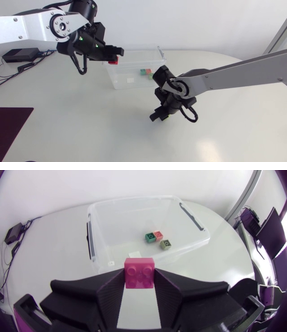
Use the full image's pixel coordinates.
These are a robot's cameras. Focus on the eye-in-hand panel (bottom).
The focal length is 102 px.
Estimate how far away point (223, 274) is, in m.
0.35
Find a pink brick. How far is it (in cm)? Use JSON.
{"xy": [157, 234], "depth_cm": 39.4}
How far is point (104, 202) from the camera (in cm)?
23.3
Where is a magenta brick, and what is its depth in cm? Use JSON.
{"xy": [140, 273], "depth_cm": 10.1}
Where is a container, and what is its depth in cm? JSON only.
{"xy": [91, 238], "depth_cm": 18.5}
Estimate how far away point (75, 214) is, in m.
0.44
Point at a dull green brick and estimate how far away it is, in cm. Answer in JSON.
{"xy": [166, 244], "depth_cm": 36.8}
